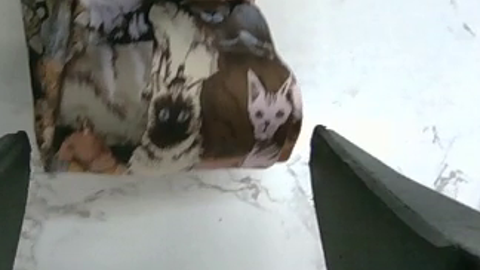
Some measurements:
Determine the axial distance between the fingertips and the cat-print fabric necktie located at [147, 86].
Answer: Approximately 0.3 in
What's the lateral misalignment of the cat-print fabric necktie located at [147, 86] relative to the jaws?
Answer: Left 0.2 in
